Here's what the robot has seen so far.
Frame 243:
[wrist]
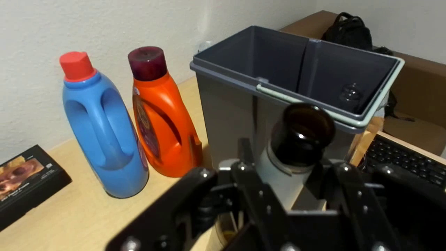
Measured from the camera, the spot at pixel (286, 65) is 0.400 m away.
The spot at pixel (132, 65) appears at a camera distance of 0.497 m.
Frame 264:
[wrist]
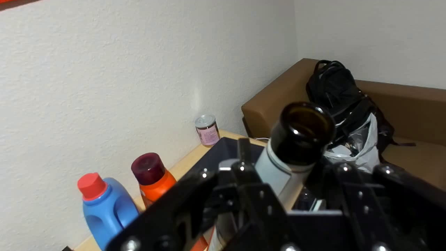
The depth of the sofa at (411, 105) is 1.204 m.
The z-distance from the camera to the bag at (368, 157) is 0.919 m.
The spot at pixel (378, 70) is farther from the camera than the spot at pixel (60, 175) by 0.582 m.
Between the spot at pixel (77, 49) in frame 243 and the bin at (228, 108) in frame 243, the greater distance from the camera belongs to the spot at pixel (77, 49) in frame 243.
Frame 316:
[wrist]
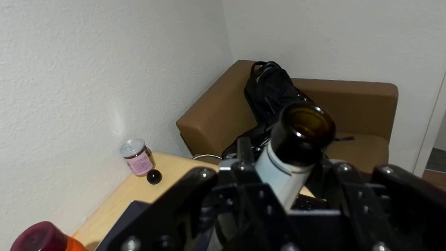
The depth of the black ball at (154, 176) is 0.861 m.
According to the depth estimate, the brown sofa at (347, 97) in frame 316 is 1.207 m from the camera.
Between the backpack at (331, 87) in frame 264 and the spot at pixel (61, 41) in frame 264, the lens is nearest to the spot at pixel (61, 41) in frame 264.
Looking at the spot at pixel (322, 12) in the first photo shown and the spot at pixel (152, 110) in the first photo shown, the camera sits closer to the spot at pixel (152, 110) in the first photo shown.
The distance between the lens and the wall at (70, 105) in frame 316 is 0.723 m.
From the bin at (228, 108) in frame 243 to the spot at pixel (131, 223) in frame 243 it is 0.265 m.
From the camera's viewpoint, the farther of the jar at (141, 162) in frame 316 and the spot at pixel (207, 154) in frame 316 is the spot at pixel (207, 154) in frame 316.
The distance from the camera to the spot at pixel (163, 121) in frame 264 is 0.955 m.
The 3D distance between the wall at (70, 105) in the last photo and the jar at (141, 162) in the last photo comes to 0.281 m.
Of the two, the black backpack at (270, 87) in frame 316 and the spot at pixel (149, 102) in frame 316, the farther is the black backpack at (270, 87) in frame 316.
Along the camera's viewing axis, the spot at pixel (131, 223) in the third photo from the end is 0.089 m out.
